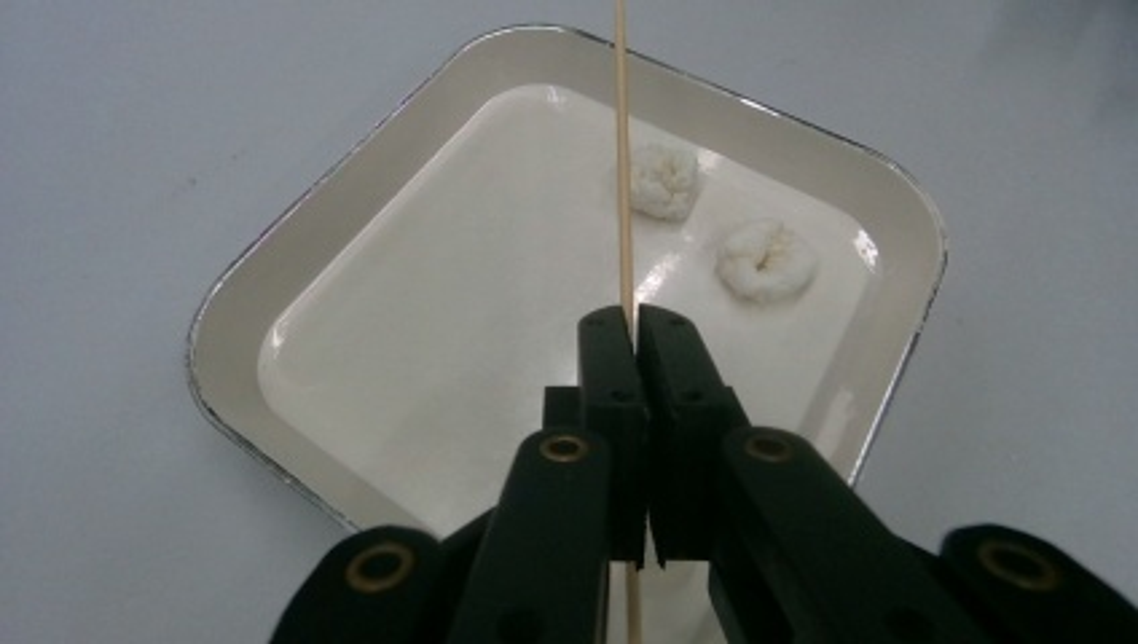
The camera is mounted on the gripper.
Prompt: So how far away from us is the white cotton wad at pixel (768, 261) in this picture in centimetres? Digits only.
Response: 15.3

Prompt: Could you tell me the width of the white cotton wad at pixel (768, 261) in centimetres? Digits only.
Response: 2.2

